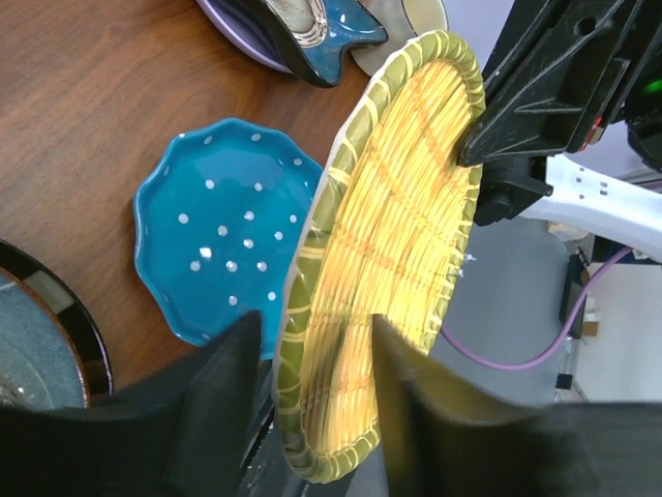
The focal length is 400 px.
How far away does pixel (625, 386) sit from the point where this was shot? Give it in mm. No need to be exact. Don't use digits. seven hundred eighty-nine millimetres
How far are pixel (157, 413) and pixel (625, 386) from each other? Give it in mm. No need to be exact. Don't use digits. nine hundred seventy-three millimetres
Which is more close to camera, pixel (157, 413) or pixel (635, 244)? pixel (157, 413)
